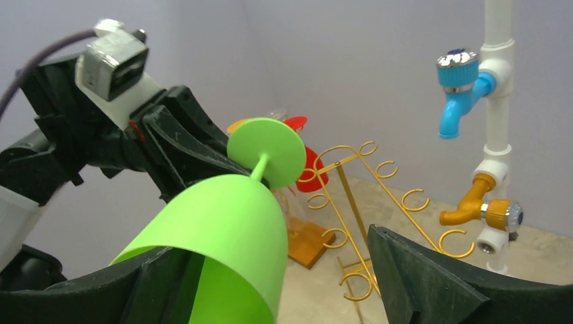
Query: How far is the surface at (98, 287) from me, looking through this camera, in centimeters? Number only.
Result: 6.1
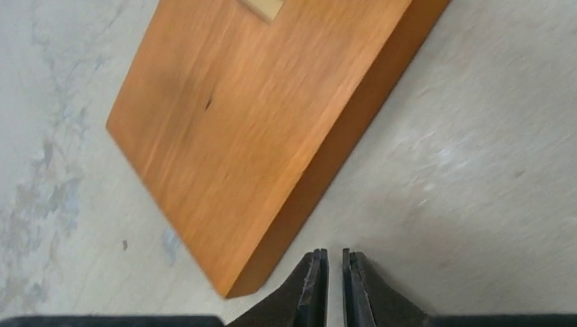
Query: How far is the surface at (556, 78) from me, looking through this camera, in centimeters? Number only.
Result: 11.5
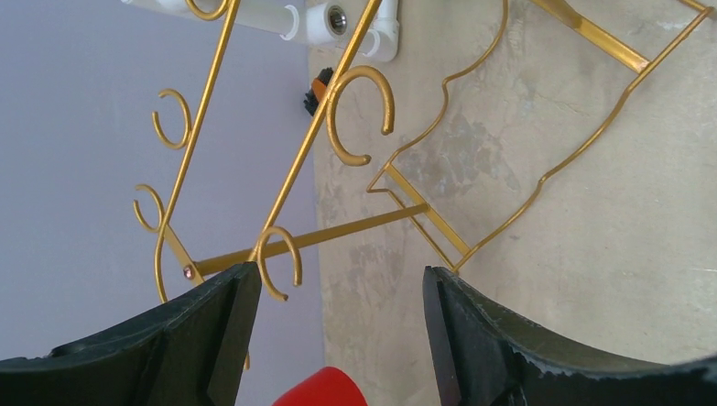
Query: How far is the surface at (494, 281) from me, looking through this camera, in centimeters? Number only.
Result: 45.6
